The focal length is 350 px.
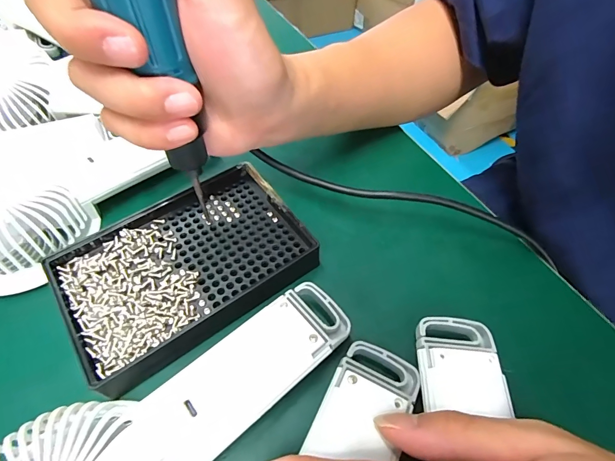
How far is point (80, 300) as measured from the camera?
197 millimetres

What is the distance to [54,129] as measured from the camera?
0.265 metres

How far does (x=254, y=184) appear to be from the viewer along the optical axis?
0.827 ft

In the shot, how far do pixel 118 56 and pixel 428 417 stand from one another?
0.615 feet

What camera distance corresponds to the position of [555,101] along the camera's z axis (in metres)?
0.235

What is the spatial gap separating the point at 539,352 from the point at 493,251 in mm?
66

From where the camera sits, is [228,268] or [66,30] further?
[228,268]

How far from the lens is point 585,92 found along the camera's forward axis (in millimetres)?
219

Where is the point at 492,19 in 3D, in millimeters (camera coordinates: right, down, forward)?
(131, -149, 250)

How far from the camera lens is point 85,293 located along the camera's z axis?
0.200 m

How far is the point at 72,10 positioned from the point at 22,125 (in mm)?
187

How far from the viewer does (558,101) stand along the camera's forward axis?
0.766 feet

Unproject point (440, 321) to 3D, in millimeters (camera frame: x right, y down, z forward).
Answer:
(73, 50, 193)

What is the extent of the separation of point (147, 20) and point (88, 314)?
0.150 meters

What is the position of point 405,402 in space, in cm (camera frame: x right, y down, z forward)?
(4.5, 8.0, 16.4)

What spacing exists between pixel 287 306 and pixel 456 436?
92 mm

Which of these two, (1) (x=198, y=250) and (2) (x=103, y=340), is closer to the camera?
(2) (x=103, y=340)

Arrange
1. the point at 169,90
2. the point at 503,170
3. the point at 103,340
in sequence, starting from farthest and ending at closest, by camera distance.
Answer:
1. the point at 503,170
2. the point at 103,340
3. the point at 169,90

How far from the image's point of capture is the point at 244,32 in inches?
5.81

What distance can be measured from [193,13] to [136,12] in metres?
0.022

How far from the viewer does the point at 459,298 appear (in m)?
0.219

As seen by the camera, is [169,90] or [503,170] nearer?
[169,90]

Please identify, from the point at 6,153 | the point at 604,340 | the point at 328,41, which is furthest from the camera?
the point at 328,41
